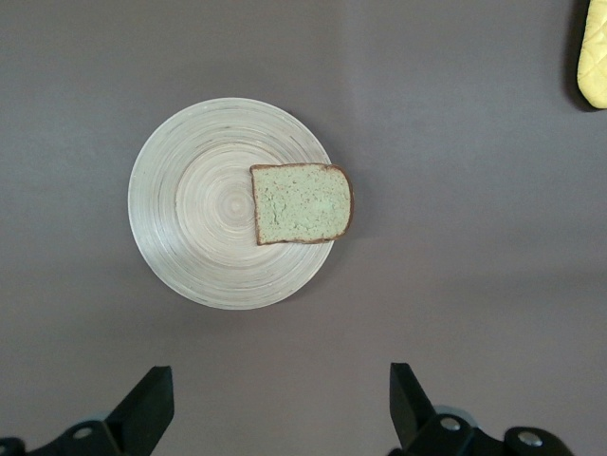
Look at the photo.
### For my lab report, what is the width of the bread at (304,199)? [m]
0.142 m.

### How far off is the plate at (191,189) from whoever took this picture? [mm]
549 mm.

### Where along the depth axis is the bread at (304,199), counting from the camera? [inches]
20.0 in.

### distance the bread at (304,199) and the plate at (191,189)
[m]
0.176 m.

